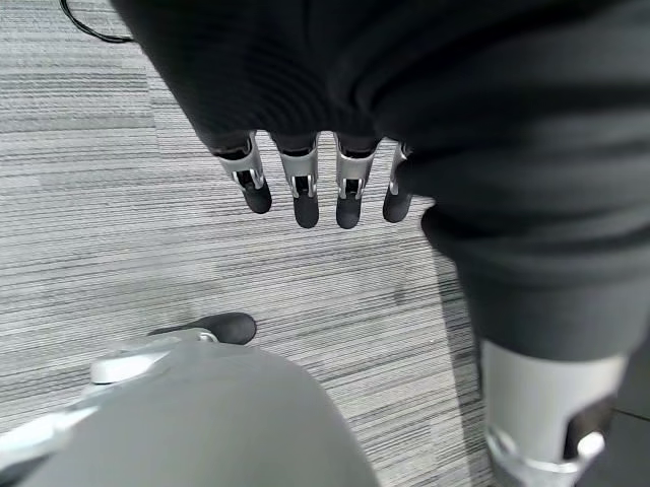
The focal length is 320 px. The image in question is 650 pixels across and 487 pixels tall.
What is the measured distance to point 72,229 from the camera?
1.539 ft

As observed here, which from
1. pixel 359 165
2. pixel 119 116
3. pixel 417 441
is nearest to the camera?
pixel 359 165

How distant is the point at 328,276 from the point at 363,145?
486 millimetres

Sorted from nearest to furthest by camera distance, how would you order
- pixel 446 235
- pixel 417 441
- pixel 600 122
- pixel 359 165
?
1. pixel 600 122
2. pixel 446 235
3. pixel 359 165
4. pixel 417 441

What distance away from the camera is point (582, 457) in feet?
0.256

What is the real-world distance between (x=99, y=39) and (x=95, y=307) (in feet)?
1.338

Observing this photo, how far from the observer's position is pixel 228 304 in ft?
1.786

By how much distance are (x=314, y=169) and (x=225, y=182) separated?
0.437 metres

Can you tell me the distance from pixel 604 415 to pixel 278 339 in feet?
1.754

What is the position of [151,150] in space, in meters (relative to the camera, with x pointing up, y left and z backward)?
(0.179, 0.280, -0.505)

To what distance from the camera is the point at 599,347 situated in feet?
0.205

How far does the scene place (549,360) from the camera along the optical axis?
0.220 feet

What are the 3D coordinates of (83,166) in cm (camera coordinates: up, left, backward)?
(14.4, 36.3, -47.4)

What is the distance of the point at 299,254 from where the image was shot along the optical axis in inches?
23.11

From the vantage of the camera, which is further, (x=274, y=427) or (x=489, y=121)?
(x=274, y=427)

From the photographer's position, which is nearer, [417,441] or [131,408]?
[131,408]

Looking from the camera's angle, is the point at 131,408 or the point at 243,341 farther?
the point at 243,341

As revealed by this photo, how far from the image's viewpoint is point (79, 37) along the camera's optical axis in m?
0.470

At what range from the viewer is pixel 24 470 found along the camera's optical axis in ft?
0.487

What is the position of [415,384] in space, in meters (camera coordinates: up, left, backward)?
(-0.254, -0.183, -0.667)

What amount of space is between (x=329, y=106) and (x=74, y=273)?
1.791 ft

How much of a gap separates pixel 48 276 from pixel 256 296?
0.296 meters

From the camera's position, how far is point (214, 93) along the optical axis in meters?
0.076
